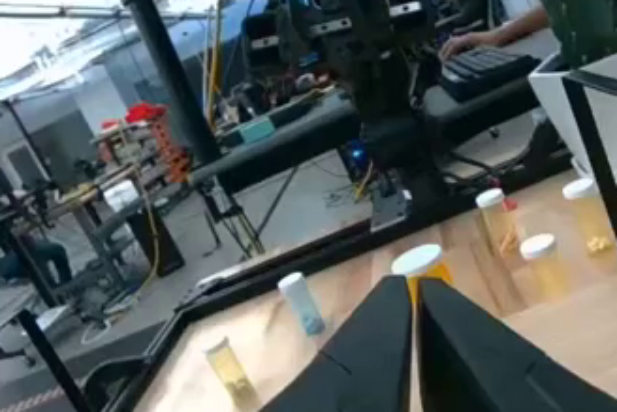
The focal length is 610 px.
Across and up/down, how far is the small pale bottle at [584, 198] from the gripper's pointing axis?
6.8 inches right and 4.6 inches down

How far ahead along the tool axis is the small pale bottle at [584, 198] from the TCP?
14.5 inches

